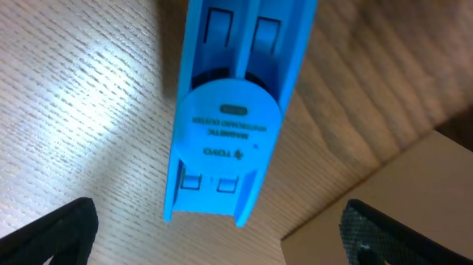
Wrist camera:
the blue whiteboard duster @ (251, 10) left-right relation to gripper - Right
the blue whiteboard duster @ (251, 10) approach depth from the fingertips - 0.047 metres
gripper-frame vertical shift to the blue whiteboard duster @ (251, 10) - Up: 0.065 metres
